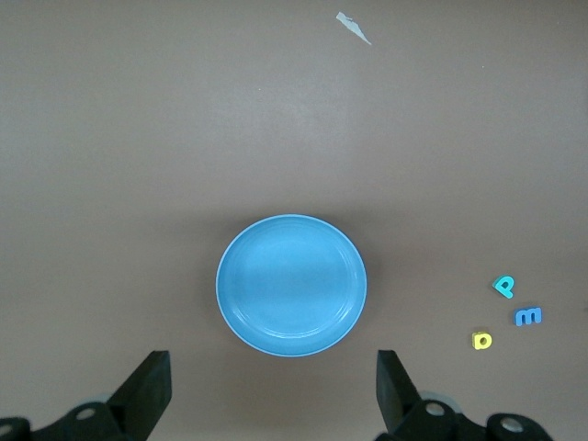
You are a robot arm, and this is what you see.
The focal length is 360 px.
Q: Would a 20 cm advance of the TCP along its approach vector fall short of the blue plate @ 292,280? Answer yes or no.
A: Yes
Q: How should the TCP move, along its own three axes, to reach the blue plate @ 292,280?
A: Right by 0.4 cm, then down by 4.2 cm, then forward by 31.8 cm
